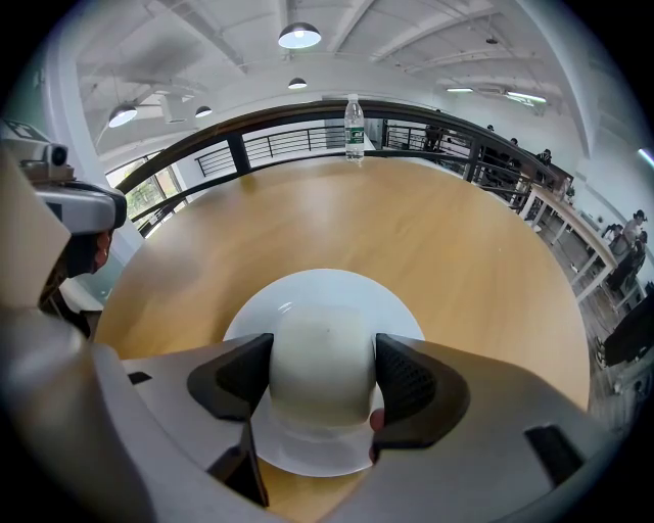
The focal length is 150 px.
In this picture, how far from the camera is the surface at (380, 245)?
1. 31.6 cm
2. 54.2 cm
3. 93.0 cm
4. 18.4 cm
4
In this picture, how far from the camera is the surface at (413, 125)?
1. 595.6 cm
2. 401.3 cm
2
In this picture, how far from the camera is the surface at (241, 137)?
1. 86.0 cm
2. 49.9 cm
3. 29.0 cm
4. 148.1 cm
2
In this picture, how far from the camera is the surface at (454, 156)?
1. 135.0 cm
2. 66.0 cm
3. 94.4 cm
2
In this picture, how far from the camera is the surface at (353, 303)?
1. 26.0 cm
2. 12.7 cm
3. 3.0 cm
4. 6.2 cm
2
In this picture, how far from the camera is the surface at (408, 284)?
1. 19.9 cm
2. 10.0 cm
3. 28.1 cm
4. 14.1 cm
4
